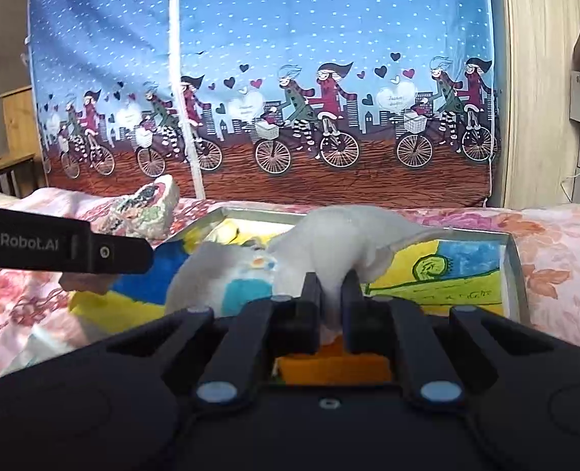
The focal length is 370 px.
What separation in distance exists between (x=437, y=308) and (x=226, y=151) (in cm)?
79.9

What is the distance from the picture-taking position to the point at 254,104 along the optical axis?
910mm

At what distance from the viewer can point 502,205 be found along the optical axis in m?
0.906

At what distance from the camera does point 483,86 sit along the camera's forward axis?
0.796 metres

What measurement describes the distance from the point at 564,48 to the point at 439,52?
34.2 cm

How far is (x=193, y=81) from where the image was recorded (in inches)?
35.84

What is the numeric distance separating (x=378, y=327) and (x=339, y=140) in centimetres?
86.3

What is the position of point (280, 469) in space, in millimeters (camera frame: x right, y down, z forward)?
(-2, 32, 45)

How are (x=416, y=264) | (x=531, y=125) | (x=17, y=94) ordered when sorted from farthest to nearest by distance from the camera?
(x=17, y=94) → (x=531, y=125) → (x=416, y=264)

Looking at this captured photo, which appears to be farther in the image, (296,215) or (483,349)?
(296,215)

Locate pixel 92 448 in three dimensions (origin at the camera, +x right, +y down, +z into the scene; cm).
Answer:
(-3.0, 3.2, 4.4)

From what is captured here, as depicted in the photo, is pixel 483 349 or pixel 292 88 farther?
pixel 292 88

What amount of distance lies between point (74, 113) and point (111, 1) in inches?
15.16

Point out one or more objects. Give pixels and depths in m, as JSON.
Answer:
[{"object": "crumpled white cloth", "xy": [340, 241], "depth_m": 0.139}, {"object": "tray", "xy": [513, 264], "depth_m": 0.298}]

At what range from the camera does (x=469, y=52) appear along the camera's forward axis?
76.6 centimetres

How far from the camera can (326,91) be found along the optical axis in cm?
86.6

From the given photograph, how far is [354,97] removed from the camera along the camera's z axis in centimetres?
86.1

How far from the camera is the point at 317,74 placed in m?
0.853
